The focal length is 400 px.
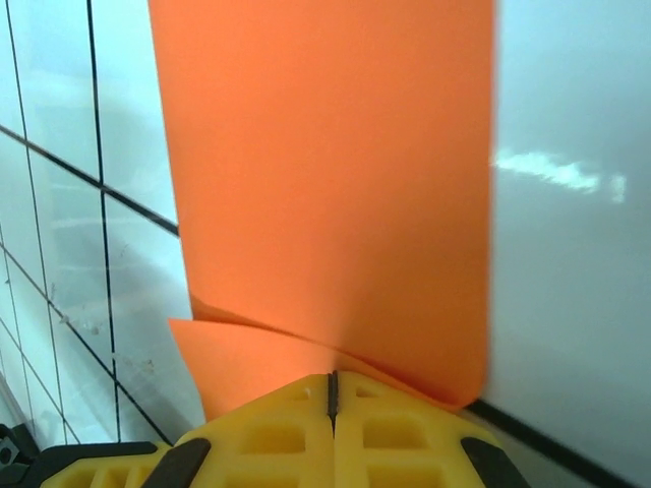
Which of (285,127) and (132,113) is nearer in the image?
(285,127)

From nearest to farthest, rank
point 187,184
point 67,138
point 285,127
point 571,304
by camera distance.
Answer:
1. point 571,304
2. point 285,127
3. point 187,184
4. point 67,138

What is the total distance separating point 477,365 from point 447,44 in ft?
0.180

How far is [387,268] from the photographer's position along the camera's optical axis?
81 millimetres

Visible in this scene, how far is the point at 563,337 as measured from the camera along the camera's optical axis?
0.203 ft

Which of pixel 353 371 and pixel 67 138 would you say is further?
pixel 67 138

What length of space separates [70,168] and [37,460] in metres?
0.122

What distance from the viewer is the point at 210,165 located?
0.370 ft

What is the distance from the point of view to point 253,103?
0.096m

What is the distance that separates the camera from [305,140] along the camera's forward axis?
88mm

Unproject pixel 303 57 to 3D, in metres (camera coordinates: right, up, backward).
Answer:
(-0.004, 0.040, -0.083)

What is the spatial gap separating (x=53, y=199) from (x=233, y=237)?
15.7 centimetres

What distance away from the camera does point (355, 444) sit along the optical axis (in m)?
0.061

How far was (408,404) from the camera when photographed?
7.3cm

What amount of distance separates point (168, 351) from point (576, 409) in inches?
5.42

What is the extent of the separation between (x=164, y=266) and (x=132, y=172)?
0.119ft

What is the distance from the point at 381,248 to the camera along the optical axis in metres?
0.080

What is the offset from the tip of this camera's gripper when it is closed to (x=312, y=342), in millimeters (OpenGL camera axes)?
(-5, 11, -6)

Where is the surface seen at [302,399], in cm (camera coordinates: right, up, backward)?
(-0.4, -3.0, -7.9)

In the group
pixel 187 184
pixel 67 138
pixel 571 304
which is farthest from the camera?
pixel 67 138

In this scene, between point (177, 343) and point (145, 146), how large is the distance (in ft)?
0.231

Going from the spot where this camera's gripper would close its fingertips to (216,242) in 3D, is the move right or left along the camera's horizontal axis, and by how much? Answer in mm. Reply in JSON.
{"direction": "left", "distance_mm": 34}

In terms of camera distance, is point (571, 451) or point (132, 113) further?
point (132, 113)

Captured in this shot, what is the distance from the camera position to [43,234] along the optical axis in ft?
0.778

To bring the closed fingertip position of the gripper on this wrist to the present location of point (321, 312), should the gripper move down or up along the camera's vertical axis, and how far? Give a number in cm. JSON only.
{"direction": "up", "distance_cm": 1.9}

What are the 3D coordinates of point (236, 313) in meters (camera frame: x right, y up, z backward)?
(-0.026, -0.019, -0.118)

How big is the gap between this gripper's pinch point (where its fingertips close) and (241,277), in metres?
0.042
